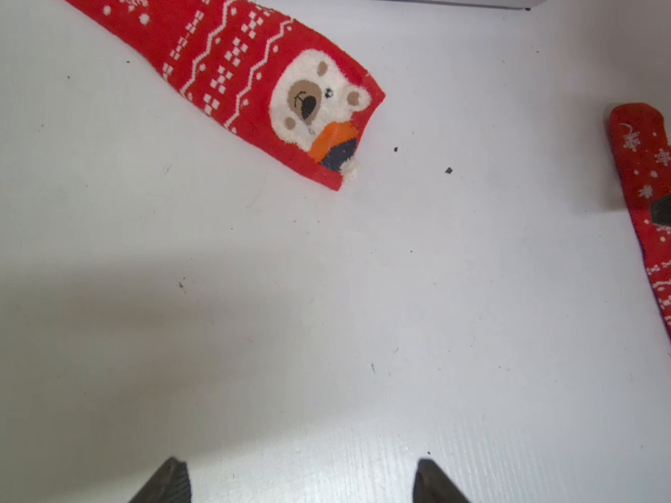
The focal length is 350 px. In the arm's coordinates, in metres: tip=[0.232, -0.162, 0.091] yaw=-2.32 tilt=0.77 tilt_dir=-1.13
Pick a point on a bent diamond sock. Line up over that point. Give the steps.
Bent diamond sock: pixel (266, 76)
Spot straight below the gripper: (244, 428)
Offset right in the image: about 0.002 m
Offset up in the image: about 0.173 m
Image right, in the arm's axes = (cos(yaw), sin(yaw)) = (cos(-2.32), sin(-2.32)) = (-0.681, -0.732)
Image up, in the arm's axes = (-sin(yaw), cos(yaw)) = (0.732, -0.681)
Move = offset right * image right + offset up * image up = 0.002 * (-0.681, -0.732) + 0.173 * (0.732, -0.681) = (0.125, -0.119) m
Target = tip + move = (0.232, -0.162) + (0.125, -0.119) = (0.357, -0.281) m
Length of the move = sqrt(0.125^2 + (-0.119)^2) = 0.173 m
Lined up before moving (within 0.02 m)? 0.173 >= 0.02, so no
